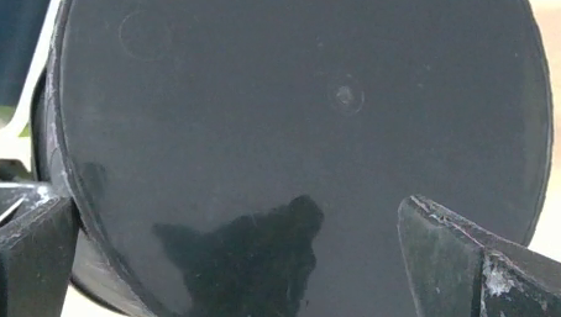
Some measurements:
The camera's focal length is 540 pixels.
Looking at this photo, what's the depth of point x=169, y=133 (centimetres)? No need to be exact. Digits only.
16
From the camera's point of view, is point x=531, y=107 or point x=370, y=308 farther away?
point x=531, y=107
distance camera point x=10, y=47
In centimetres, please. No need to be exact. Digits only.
44
